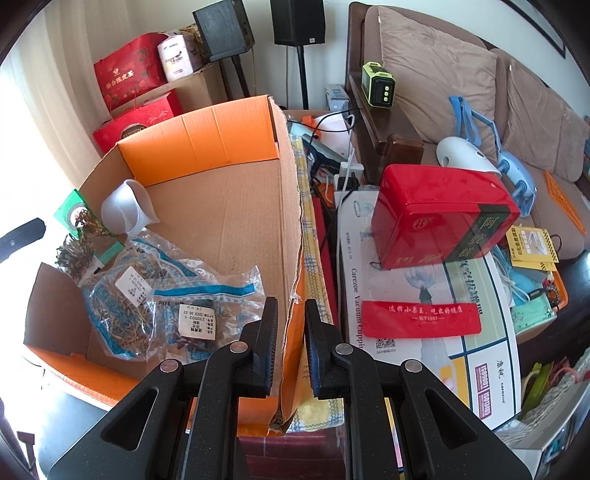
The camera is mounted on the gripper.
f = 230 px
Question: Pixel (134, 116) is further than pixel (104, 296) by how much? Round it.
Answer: 0.34 meters

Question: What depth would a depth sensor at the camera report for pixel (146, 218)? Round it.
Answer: 0.21 meters

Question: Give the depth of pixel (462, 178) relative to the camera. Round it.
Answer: 0.21 meters

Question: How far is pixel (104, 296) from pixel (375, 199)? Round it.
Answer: 0.39 meters

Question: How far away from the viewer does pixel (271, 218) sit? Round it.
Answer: 0.24 meters

